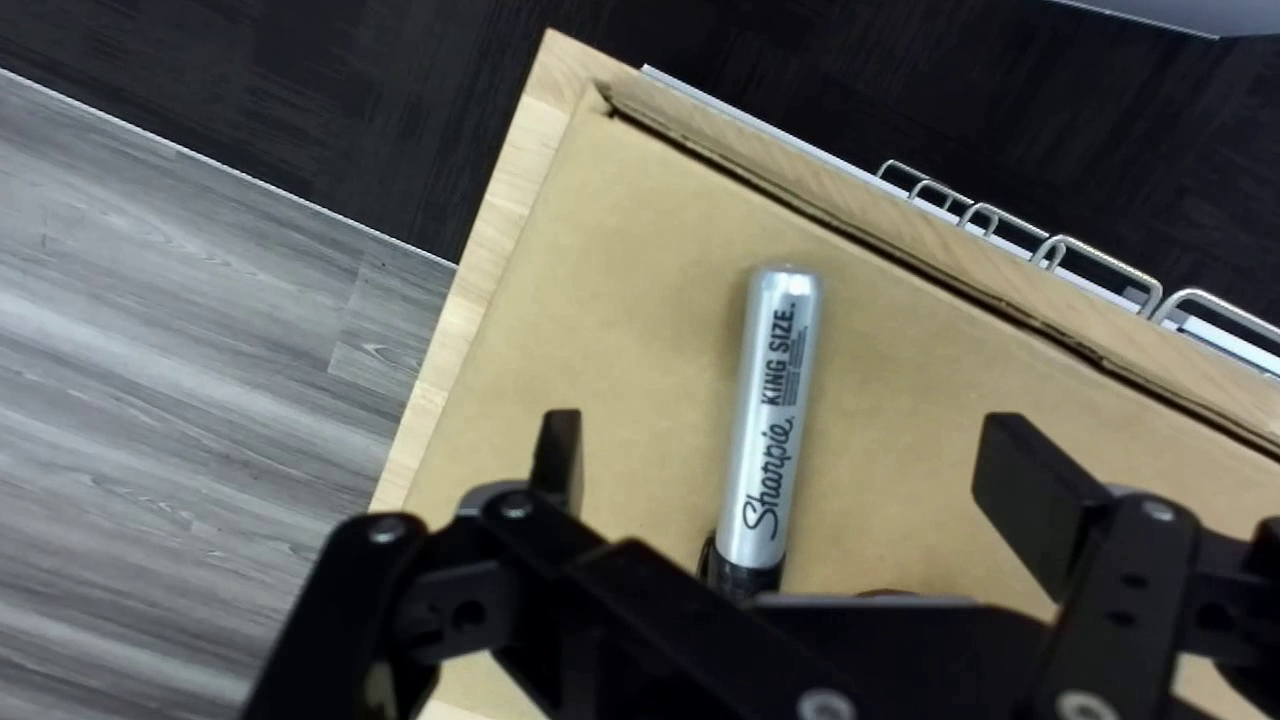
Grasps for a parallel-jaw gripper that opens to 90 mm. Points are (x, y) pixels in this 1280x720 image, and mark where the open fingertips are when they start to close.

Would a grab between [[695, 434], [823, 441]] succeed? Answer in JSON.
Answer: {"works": true}

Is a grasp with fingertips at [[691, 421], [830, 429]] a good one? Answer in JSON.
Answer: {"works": true}

